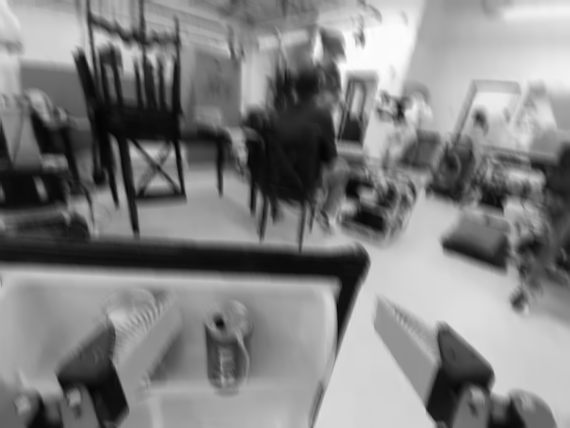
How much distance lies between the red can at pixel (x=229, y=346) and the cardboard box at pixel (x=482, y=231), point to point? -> Straight line: 2.7 metres.
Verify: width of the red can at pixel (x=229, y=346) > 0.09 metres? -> No
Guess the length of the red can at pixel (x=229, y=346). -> Roughly 0.1 metres at its longest.
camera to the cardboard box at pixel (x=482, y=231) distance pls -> Roughly 2.2 metres.
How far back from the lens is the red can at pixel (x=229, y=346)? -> Somewhere near 0.3 metres.
